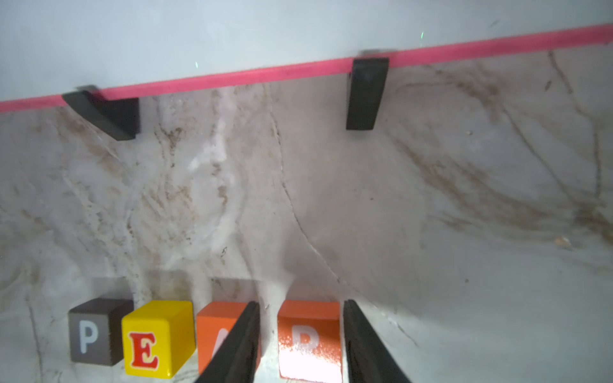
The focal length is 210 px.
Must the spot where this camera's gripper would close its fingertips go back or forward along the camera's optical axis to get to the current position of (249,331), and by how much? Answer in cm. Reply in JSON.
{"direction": "back", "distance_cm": 1.8}

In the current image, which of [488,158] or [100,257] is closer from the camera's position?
[488,158]

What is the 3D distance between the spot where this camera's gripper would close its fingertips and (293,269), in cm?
2.4

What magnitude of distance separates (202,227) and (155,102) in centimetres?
7.8

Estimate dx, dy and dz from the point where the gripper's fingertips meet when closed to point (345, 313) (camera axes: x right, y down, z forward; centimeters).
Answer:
(1.8, -0.1, -0.3)

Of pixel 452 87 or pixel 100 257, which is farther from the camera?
pixel 100 257

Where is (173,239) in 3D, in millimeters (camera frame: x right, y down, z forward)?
(-79, 28, 131)

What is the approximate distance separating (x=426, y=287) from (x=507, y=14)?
0.104 m

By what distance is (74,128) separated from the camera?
14.5 centimetres

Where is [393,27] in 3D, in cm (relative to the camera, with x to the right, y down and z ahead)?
(3.3, -5.4, 7.7)

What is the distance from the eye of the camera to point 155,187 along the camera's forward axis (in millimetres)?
133

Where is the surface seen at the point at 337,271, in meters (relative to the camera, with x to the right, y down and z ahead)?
(0.018, 0.039, 0.112)

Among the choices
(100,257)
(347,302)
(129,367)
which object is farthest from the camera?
(100,257)

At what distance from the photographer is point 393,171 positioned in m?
0.106

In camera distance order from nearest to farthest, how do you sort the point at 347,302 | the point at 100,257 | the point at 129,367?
the point at 347,302
the point at 129,367
the point at 100,257

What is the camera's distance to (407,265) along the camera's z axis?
10.5 centimetres

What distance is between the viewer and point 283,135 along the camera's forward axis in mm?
117

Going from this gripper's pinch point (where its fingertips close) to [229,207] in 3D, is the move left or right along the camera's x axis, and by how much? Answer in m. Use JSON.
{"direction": "left", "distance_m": 0.043}

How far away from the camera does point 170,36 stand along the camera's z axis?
8.6 centimetres

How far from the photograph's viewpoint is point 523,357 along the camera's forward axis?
0.096 meters

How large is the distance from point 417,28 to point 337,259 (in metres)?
0.097

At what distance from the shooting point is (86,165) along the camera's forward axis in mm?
143

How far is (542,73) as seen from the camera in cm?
9.4

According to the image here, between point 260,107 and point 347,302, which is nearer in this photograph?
point 347,302

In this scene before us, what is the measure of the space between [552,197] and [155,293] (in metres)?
0.213

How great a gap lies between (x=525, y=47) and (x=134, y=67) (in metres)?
0.160

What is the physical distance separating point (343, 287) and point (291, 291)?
0.029m
